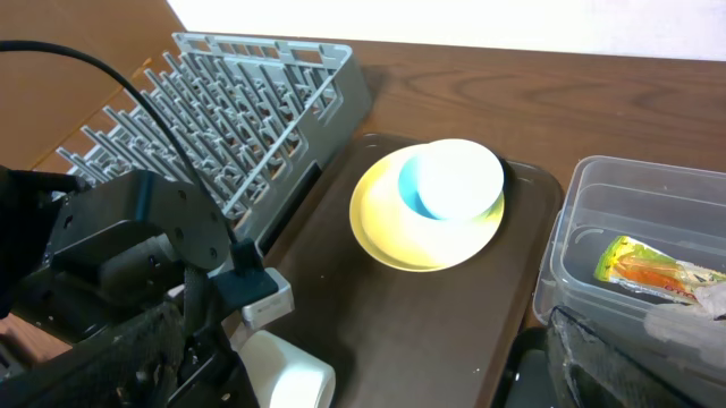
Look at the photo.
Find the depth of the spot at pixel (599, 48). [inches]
20.7 inches, roughly.
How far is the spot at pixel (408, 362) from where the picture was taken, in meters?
I'd say 0.366 meters.
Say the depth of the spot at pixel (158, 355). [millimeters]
Maybe 85 millimeters.
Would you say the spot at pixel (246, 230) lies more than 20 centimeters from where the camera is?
Yes.
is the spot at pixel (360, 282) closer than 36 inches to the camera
Yes.
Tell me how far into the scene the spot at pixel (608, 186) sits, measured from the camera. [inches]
Somewhere near 13.3 inches.
